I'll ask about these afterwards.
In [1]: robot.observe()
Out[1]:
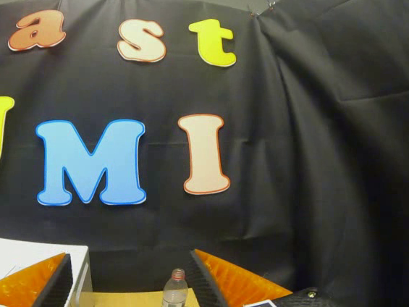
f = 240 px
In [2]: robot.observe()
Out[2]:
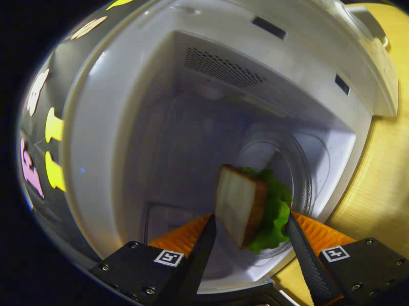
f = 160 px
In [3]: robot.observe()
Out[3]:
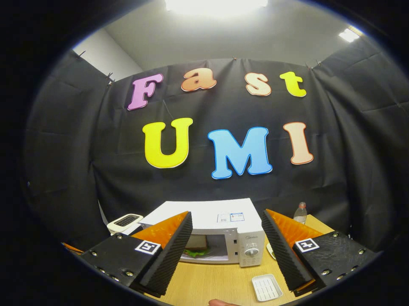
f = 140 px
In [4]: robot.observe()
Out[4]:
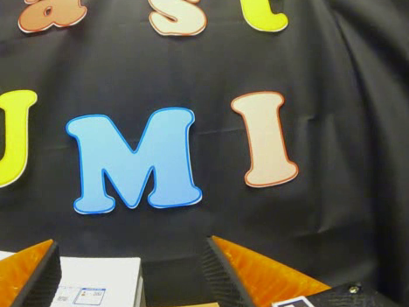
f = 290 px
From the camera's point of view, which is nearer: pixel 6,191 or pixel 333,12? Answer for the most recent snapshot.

pixel 6,191

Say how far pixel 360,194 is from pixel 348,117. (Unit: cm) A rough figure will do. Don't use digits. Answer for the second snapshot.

eleven centimetres

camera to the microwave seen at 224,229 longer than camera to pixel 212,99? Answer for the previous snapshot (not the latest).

no

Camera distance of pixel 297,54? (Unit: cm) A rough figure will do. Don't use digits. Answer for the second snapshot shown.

six centimetres

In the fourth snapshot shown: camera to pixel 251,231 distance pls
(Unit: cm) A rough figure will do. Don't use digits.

seventy-seven centimetres

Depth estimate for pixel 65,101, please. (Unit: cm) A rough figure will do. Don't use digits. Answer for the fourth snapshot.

sixty-seven centimetres

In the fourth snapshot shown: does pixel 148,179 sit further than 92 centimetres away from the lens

no

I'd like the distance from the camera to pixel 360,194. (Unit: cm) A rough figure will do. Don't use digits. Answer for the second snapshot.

ten centimetres

